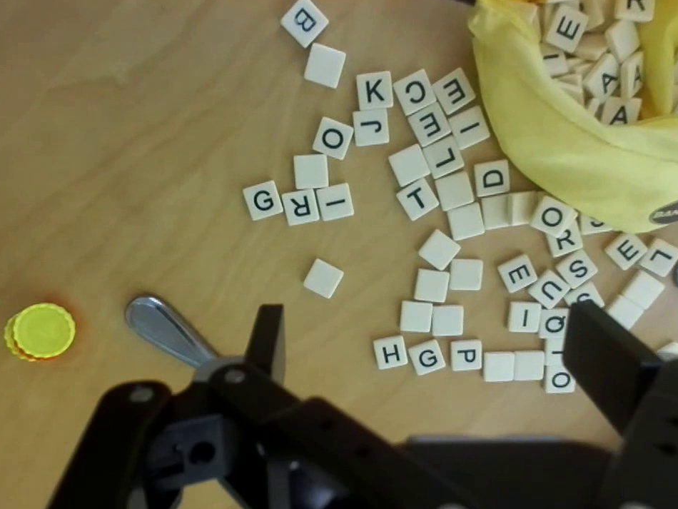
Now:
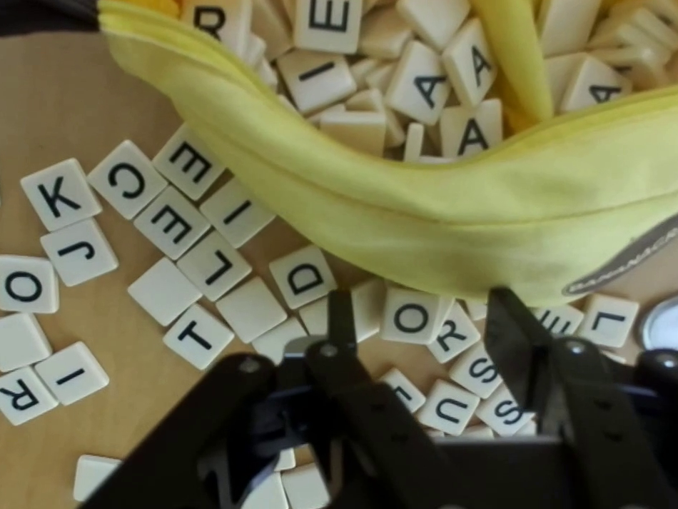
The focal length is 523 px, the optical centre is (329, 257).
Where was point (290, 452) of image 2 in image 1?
[445, 290]
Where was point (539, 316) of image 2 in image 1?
[621, 242]
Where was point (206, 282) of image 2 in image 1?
[436, 165]
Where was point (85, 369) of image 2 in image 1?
[345, 200]
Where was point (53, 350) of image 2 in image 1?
[330, 184]
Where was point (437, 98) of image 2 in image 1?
[609, 88]
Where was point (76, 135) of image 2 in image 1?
[393, 61]
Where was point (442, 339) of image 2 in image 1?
[559, 240]
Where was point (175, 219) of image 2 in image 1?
[433, 122]
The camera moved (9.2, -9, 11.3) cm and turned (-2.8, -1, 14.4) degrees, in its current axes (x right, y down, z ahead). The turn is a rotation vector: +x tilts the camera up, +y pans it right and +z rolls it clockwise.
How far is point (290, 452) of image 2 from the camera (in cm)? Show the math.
Match in image 1: (445, 290)
Lens distortion: small
With the camera's turn undone = (445, 290) rotated by (2.8, 1, -14.4) degrees = (456, 234)
Shift in y = 234 - 452 = -218 px
Pixels from centre = 234 - 257 = -23 px
Depth = (focal length * move down - pixels from centre * move ahead) / shift = (523 * (-9) - (-23) * 11.3) / (-218) = (-4707 - (-259.9)) / (-218) = -4447.1 / (-218) = 20.4 cm
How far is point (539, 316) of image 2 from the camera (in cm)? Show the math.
Match in image 1: (621, 242)
Lens distortion: small
With the camera's turn undone = (621, 242) rotated by (2.8, 1, -14.4) degrees = (618, 142)
Shift in y = 142 - 316 = -174 px
Pixels from centre = 142 - 257 = -115 px
Depth = (focal length * move down - pixels from centre * move ahead) / shift = (523 * (-9) - (-115) * 11.3) / (-174) = (-4707 - (-1299.5)) / (-174) = -3407.5 / (-174) = 19.6 cm
